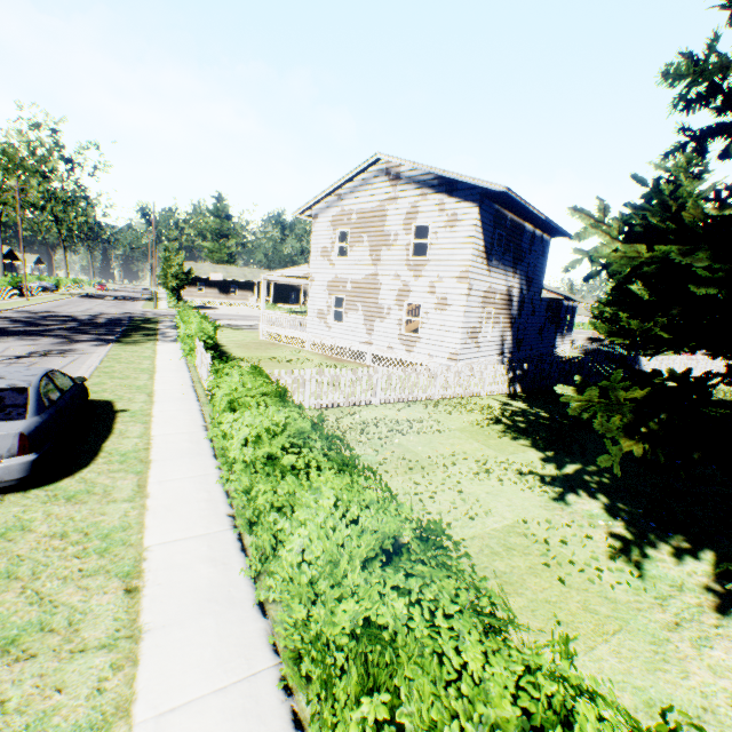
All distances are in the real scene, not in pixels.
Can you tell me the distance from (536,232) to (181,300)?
42681 mm

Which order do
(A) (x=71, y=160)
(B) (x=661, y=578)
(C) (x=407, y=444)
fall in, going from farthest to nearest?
(A) (x=71, y=160), (C) (x=407, y=444), (B) (x=661, y=578)

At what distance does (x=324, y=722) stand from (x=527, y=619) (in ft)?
9.03

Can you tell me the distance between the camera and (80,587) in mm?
4078

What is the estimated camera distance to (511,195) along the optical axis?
1410cm

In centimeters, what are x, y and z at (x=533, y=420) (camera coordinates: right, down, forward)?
(551, 179, 1203)

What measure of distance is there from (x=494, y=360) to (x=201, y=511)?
16.8 metres

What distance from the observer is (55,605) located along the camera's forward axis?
383 cm

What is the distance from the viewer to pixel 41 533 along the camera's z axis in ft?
15.9

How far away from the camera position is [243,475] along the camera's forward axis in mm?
5020

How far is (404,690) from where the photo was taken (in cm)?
168

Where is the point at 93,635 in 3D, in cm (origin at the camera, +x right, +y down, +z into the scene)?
(-264, 261, 355)

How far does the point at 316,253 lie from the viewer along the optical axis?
21281 millimetres

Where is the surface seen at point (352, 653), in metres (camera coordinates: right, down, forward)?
(-0.08, 1.83, 2.33)

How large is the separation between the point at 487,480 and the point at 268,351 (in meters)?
15.9

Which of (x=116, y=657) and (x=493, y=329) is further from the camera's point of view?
(x=493, y=329)

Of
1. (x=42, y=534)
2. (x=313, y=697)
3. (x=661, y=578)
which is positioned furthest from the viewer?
(x=661, y=578)

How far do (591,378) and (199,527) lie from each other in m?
18.8

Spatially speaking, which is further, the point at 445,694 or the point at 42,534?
the point at 42,534

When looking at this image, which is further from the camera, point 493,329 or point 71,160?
point 71,160

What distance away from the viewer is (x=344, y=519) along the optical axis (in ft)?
9.57

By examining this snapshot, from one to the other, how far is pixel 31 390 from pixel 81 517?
262 centimetres

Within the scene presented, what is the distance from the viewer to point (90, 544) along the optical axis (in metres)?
4.73
